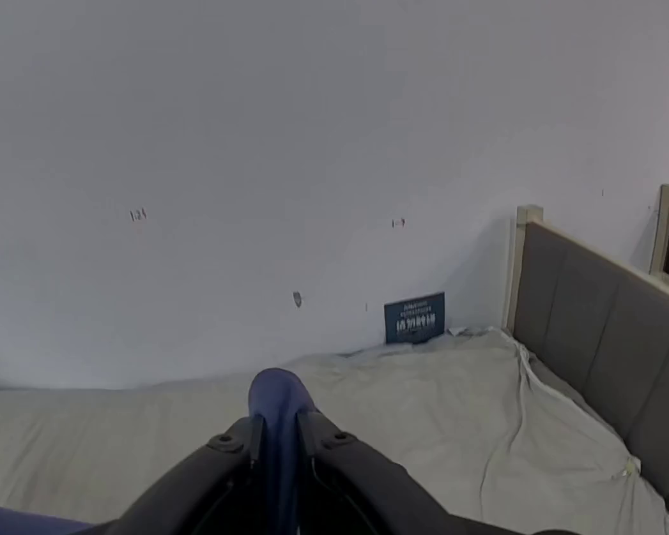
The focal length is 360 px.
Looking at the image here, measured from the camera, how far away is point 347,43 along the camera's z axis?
0.708m

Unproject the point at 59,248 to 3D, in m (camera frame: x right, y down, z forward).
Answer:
(-0.688, -0.047, 0.738)

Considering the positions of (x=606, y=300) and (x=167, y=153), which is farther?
(x=167, y=153)

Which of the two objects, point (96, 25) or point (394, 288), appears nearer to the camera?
point (96, 25)

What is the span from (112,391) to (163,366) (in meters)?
0.184

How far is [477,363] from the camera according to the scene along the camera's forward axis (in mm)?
825

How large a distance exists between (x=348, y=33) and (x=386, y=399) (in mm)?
814

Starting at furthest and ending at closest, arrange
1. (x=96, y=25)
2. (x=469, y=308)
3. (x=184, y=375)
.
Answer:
(x=469, y=308) > (x=184, y=375) > (x=96, y=25)

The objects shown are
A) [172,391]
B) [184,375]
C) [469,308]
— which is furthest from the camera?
[469,308]

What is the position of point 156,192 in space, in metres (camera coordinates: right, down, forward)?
(-0.402, -0.172, 0.746)

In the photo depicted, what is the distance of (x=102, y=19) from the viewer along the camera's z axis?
570mm

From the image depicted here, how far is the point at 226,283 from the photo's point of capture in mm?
859

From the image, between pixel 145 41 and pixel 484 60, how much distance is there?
800mm

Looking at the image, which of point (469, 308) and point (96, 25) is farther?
point (469, 308)

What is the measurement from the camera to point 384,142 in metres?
0.807

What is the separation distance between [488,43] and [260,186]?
26.70 inches

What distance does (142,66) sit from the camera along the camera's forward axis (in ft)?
2.088

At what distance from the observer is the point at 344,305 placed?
94.0 centimetres

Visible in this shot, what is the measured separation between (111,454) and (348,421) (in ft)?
1.754

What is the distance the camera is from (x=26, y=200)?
0.675 meters

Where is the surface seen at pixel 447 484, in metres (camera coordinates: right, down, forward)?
(0.206, 0.373, 0.544)

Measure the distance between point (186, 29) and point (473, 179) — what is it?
0.768 meters

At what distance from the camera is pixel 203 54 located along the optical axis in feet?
2.158
